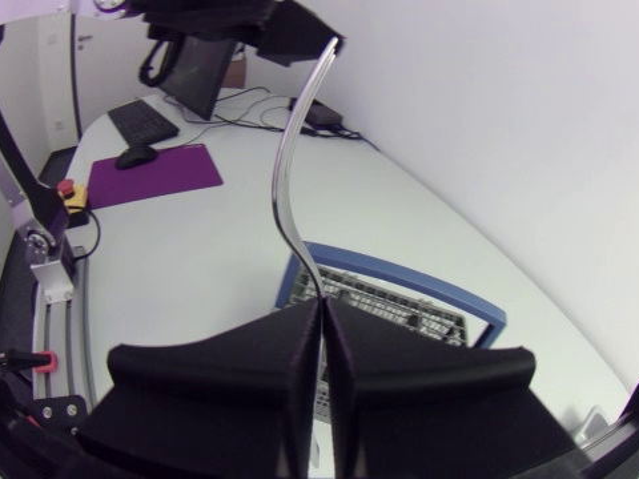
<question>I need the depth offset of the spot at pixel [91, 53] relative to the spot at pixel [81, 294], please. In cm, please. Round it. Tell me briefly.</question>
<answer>About 128 cm.</answer>
